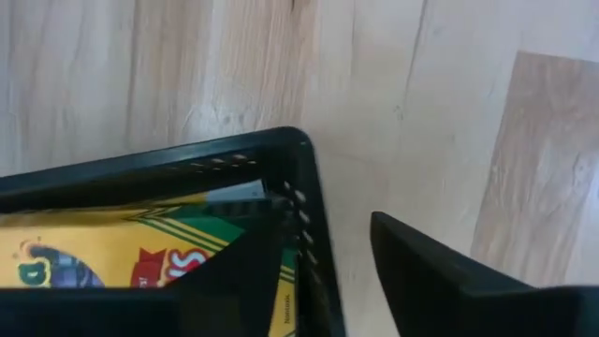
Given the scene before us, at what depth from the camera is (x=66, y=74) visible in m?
0.129

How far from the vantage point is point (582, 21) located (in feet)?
0.411

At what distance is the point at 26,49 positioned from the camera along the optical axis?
0.420 ft

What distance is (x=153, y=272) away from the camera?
0.335 ft

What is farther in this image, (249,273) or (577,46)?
(577,46)

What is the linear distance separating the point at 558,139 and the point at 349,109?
93mm

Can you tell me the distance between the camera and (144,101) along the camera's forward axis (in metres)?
0.131

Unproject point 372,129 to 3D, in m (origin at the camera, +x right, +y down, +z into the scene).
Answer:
(0.031, -0.018, 0.132)

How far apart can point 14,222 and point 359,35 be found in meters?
0.144

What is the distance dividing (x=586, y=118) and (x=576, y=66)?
2.3cm

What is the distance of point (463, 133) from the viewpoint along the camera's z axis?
5.18 inches

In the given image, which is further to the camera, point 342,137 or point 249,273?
point 342,137

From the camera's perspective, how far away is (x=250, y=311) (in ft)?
0.211

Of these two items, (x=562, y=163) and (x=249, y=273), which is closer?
(x=249, y=273)

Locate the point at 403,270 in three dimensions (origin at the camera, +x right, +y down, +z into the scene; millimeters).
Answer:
(27, 26, 79)

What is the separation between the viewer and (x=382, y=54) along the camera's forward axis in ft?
0.419
